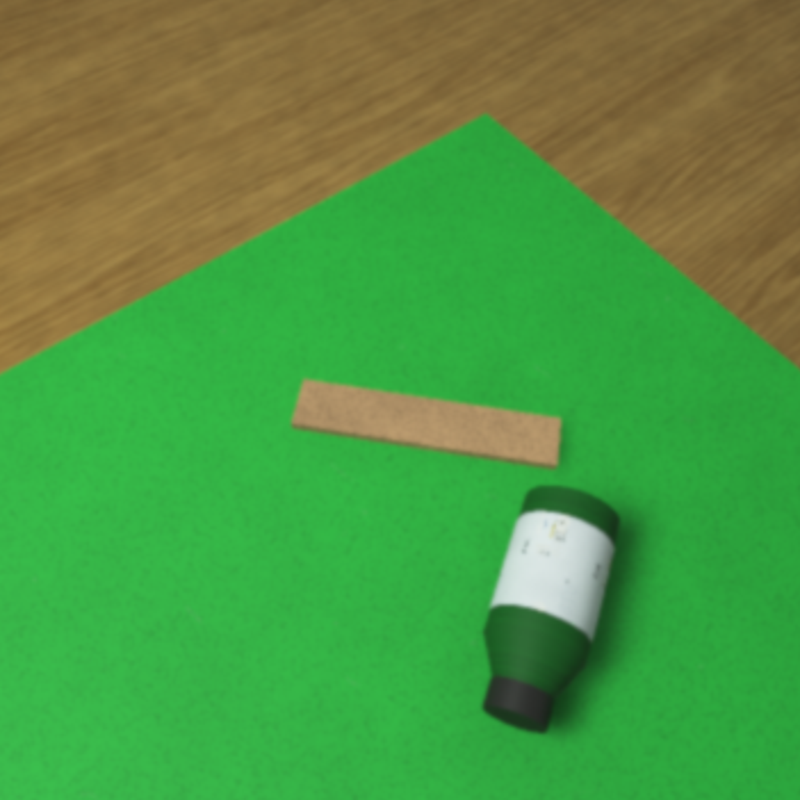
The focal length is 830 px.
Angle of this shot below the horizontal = 59°
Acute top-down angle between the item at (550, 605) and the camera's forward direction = 20°
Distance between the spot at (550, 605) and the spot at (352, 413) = 6.3 inches
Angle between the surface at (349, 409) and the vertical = 90°
